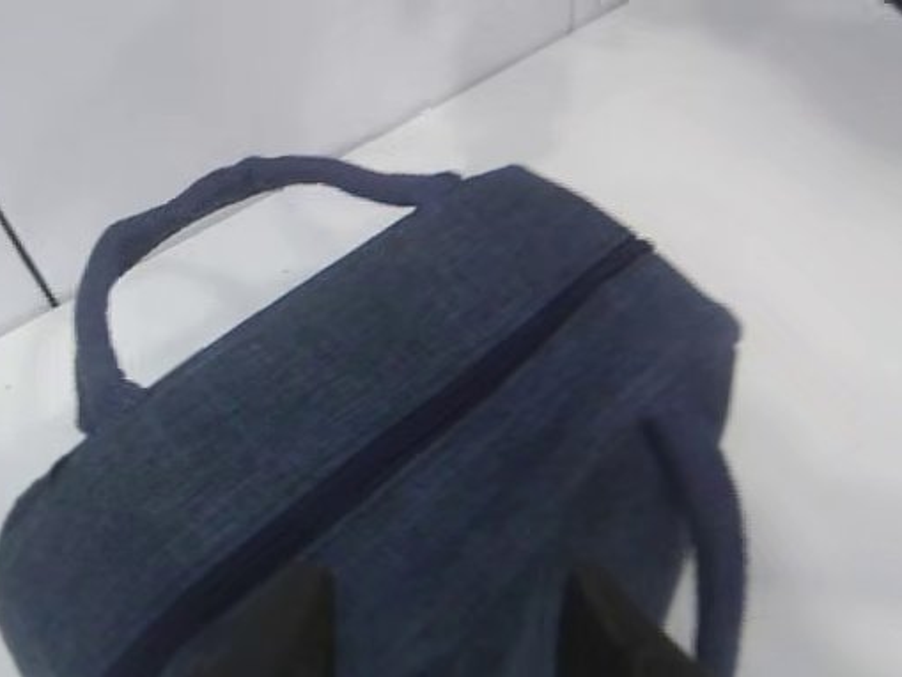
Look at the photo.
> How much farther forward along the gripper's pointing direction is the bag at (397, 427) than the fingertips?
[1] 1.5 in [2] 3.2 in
[2]
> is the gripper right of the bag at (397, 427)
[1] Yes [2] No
[1]
